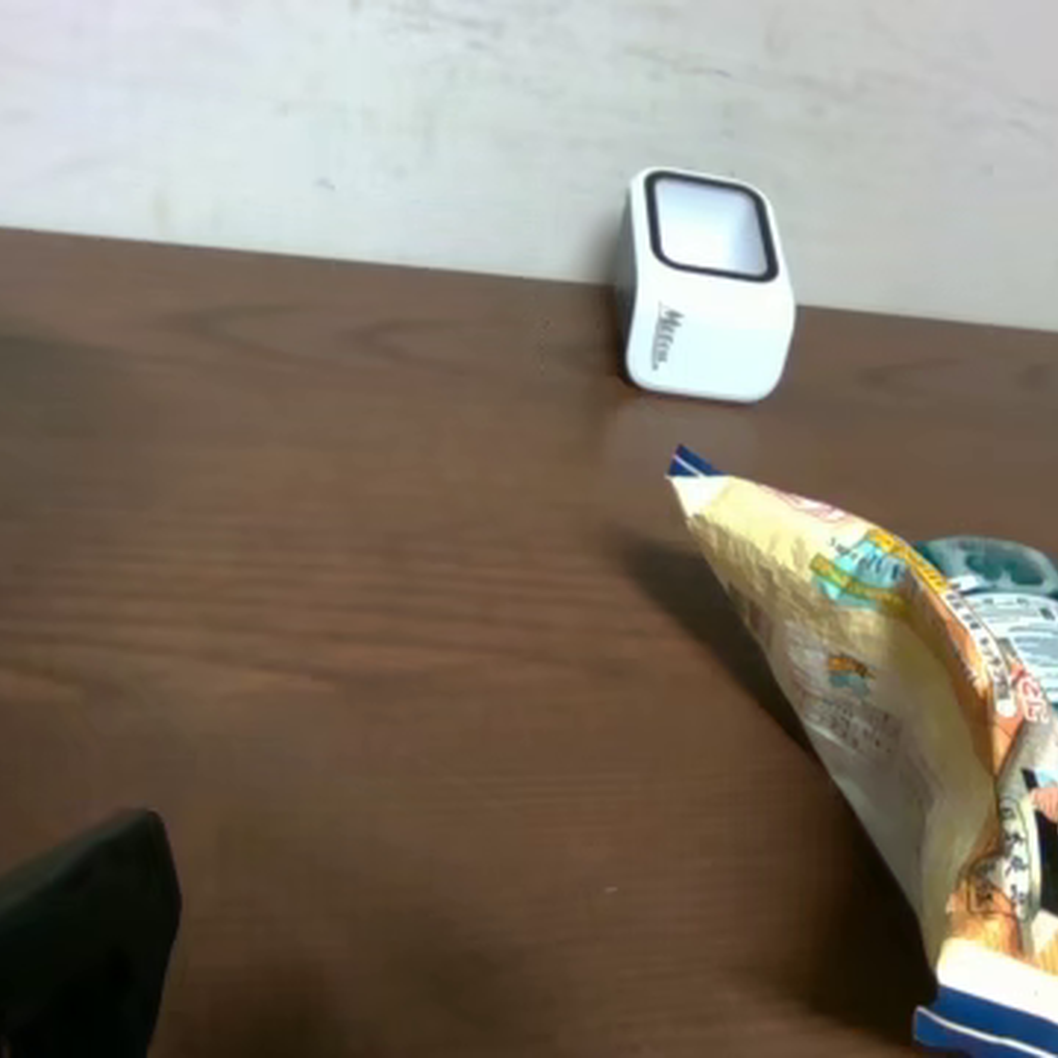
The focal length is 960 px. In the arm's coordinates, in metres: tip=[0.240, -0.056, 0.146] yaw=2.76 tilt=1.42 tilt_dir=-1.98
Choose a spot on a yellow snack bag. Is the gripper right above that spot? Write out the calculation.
Yellow snack bag: at (953, 759)
Going straight down, the gripper lands: below the picture
Offset right in the picture: about 0.103 m
Offset up in the picture: about 0.104 m
Picture right, in the arm's axes = (cos(yaw), sin(yaw)) = (cos(2.76), sin(2.76)) = (-0.928, 0.372)
Picture up, in the arm's axes = (-sin(yaw), cos(yaw)) = (-0.372, -0.928)
Move = offset right * picture right + offset up * picture up = 0.103 * (-0.928, 0.372) + 0.104 * (-0.372, -0.928) = (-0.134, -0.058) m
Target = tip + move = (0.240, -0.056) + (-0.134, -0.058) = (0.106, -0.114) m
Length of the move = sqrt((-0.134)^2 + (-0.058)^2) = 0.146 m
Lined up (within 0.02 m)? 0.146 >= 0.02, so no
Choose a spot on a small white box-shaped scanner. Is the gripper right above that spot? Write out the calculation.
Small white box-shaped scanner: at (706, 292)
Going straight down, the gripper lands: below the picture
Offset right in the picture: about 0.062 m
Offset up in the picture: about 0.418 m
Picture right, in the arm's axes = (cos(yaw), sin(yaw)) = (cos(2.76), sin(2.76)) = (-0.928, 0.372)
Picture up, in the arm's axes = (-sin(yaw), cos(yaw)) = (-0.372, -0.928)
Move = offset right * picture right + offset up * picture up = 0.062 * (-0.928, 0.372) + 0.418 * (-0.372, -0.928) = (-0.213, -0.365) m
Target = tip + move = (0.240, -0.056) + (-0.213, -0.365) = (0.027, -0.421) m
Length of the move = sqrt((-0.213)^2 + (-0.365)^2) = 0.423 m
Lined up (within 0.02 m)? 0.423 >= 0.02, so no
